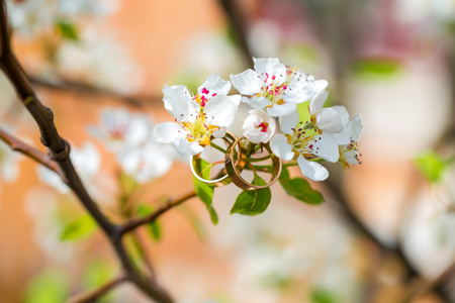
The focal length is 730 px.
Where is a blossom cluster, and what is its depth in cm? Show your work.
Pixel: (264, 116)
Edge pixels: (163, 100), (361, 130)
Size in the image = √((361 - 163)² + (130 - 100)²) = 200 px
Actual size ≈ 7.5 cm
Depth = focal length × actual size / size in the image = 730 × 7.5 / 200 = 27.4 cm
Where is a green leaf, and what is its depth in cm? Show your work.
Pixel: (205, 188)
Edge pixels: (198, 159), (213, 223)
Size in the image = √((213 - 198)² + (223 - 159)²) = 66 px
Actual size ≈ 2.6 cm
Depth = focal length × actual size / size in the image = 730 × 2.6 / 66 = 28.8 cm
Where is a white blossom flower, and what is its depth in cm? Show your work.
Pixel: (276, 87)
Edge pixels: (231, 80), (325, 88)
Size in the image = √((325 - 231)² + (88 - 80)²) = 94 px
Actual size ≈ 3.5 cm
Depth = focal length × actual size / size in the image = 730 × 3.5 / 94 = 27.2 cm
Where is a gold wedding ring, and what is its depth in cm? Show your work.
Pixel: (241, 163)
Edge pixels: (224, 159), (277, 178)
Size in the image = √((277 - 224)² + (178 - 159)²) = 56 px
Actual size ≈ 2.1 cm
Depth = focal length × actual size / size in the image = 730 × 2.1 / 56 = 27.4 cm
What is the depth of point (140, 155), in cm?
39.6
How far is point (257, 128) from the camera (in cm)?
26.4
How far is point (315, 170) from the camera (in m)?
0.270
